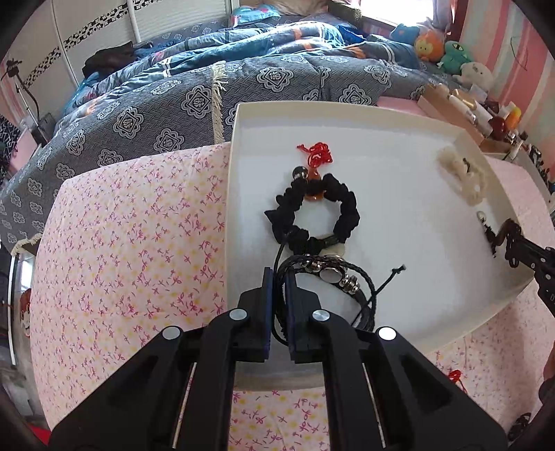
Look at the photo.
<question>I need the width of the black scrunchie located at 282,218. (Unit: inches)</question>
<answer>2.6 inches</answer>
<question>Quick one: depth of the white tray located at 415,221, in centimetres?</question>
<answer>16.6 centimetres</answer>
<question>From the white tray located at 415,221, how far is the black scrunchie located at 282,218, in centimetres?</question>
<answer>12.4 centimetres</answer>
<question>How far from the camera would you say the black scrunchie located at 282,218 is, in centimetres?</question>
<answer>14.8 centimetres</answer>
